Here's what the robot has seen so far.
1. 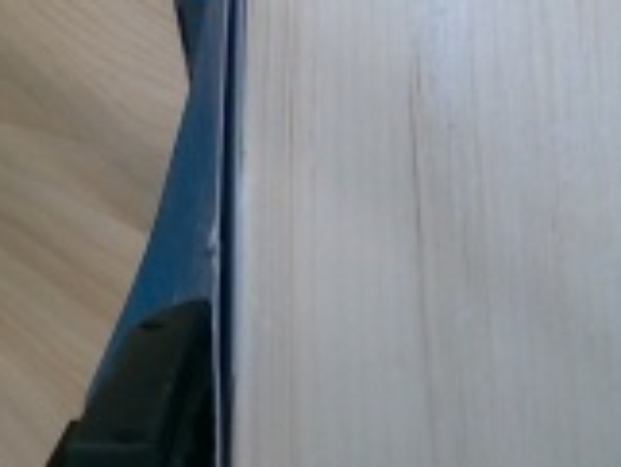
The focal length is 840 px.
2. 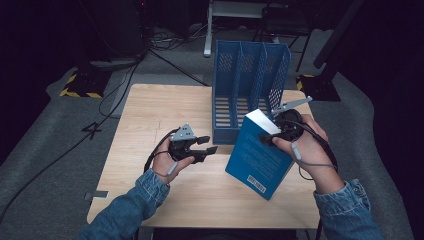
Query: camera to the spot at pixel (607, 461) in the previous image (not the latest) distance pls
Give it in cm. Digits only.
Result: 7.1
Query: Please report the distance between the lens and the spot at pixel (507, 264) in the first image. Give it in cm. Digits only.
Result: 7.6
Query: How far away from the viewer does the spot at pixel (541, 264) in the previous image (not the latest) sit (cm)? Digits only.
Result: 7.7
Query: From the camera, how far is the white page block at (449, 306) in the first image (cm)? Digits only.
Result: 7.5
